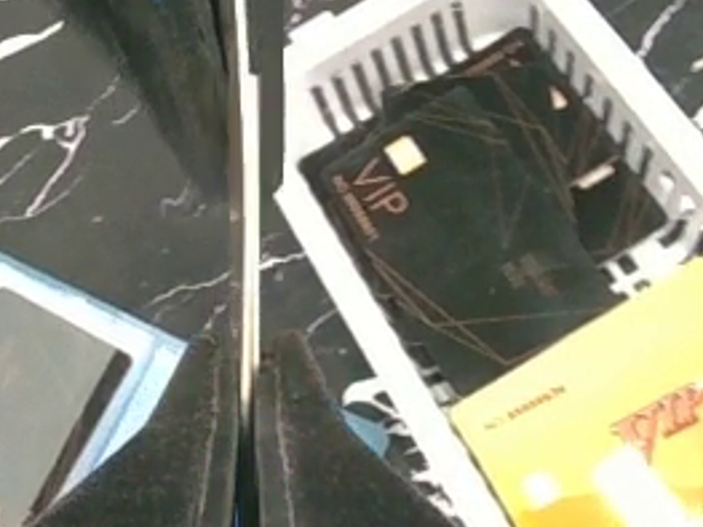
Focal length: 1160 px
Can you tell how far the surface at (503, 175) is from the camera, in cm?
About 35.8 cm

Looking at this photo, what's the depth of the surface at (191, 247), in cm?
About 38.5 cm

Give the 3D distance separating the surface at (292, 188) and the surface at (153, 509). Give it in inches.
About 10.1 in

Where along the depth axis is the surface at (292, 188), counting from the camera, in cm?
About 34.2 cm

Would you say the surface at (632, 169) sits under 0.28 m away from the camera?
No

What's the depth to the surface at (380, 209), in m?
About 0.361 m

